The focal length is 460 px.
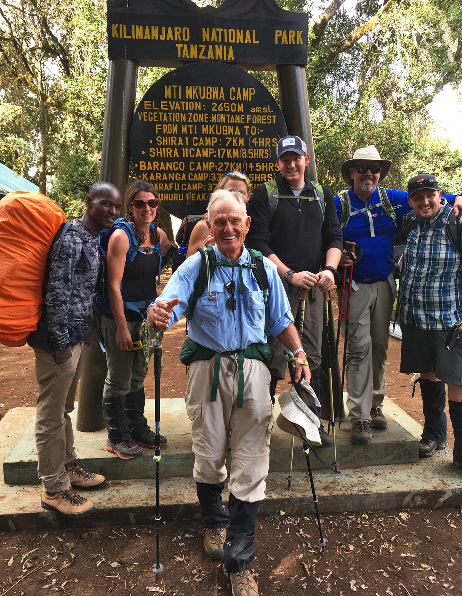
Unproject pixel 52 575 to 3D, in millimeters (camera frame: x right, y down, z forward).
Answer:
(-1141, 1769, 2951)

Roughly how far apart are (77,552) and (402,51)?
660 inches

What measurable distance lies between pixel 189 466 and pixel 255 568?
1.06m

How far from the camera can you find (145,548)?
3.22 meters

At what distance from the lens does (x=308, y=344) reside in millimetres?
3906

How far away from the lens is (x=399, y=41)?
48.4 feet

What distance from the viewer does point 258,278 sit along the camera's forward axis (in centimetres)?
284

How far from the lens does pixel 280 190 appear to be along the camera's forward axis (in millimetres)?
3775

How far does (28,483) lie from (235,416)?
6.89 feet

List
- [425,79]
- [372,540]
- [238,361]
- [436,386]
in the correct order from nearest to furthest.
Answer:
[238,361]
[372,540]
[436,386]
[425,79]

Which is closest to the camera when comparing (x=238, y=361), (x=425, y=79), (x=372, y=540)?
(x=238, y=361)

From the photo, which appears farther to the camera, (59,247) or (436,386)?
(436,386)

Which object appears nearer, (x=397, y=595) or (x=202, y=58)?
(x=397, y=595)

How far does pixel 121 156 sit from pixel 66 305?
1856 mm

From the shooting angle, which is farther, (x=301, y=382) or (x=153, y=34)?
(x=153, y=34)

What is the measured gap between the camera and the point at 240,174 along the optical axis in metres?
3.71

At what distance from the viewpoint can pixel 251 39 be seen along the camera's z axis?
4402 millimetres

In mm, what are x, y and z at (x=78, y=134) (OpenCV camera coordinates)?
(-4956, -5299, 15016)

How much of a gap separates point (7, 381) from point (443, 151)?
2313 cm

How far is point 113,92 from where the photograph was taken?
4.26 metres

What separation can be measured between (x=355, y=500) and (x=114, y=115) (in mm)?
3933

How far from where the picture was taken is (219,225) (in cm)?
273

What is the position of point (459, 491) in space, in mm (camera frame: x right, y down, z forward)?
(1845, 1560, 3734)
